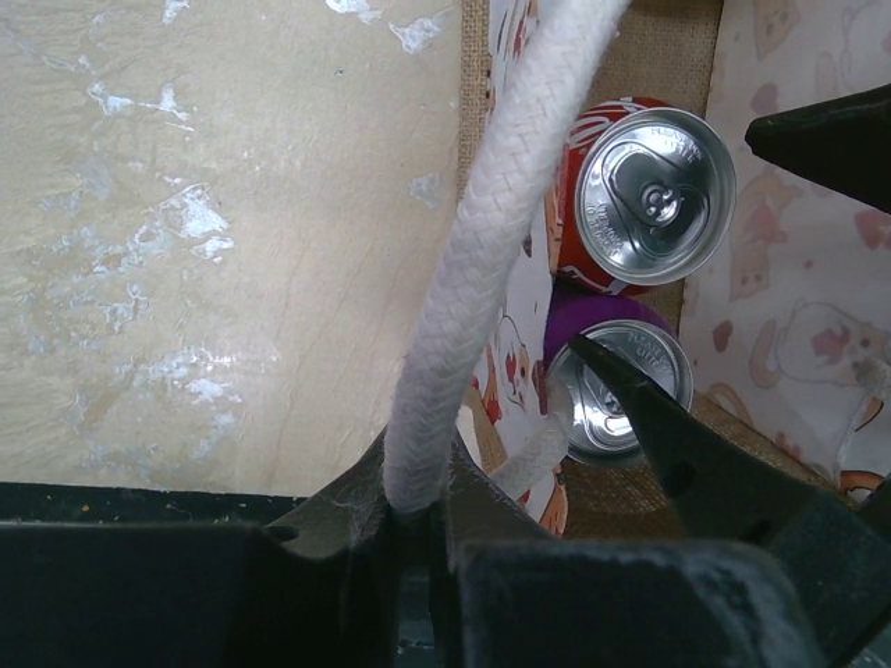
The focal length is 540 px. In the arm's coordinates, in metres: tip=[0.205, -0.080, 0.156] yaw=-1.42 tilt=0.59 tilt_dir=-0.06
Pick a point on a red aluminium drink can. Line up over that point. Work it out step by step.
Red aluminium drink can: at (642, 201)
Spot straight below the gripper: (395, 316)
Offset right in the picture ≈ 0.073 m
Offset up in the picture ≈ 0.061 m
Picture right, in the arm's axes = (cos(yaw), sin(yaw)) = (cos(-1.42), sin(-1.42)) = (0.150, -0.989)
Picture up, in the arm's axes = (-sin(yaw), cos(yaw)) = (0.989, 0.150)
Move = offset right × picture right + offset up × picture up = 0.073 × (0.150, -0.989) + 0.061 × (0.989, 0.150) = (0.071, -0.063) m
Target = tip + move = (0.205, -0.080) + (0.071, -0.063) = (0.276, -0.143) m
Length of the move = √(0.071² + (-0.063)²) = 0.095 m
Lined up to begin with (within 0.02 m)? 0.095 ≥ 0.02, so no
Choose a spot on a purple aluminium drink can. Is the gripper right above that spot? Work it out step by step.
Purple aluminium drink can: at (620, 323)
Spot straight below the gripper: (395, 316)
Offset right in the picture ≈ 0.071 m
Offset up in the picture ≈ 0.020 m
Picture right, in the arm's axes = (cos(yaw), sin(yaw)) = (cos(-1.42), sin(-1.42)) = (0.150, -0.989)
Picture up, in the arm's axes = (-sin(yaw), cos(yaw)) = (0.989, 0.150)
Move = offset right × picture right + offset up × picture up = 0.071 × (0.150, -0.989) + 0.020 × (0.989, 0.150) = (0.030, -0.067) m
Target = tip + move = (0.205, -0.080) + (0.030, -0.067) = (0.235, -0.147) m
Length of the move = √(0.030² + (-0.067)²) = 0.073 m
Lined up (within 0.02 m)? 0.073 ≥ 0.02, so no
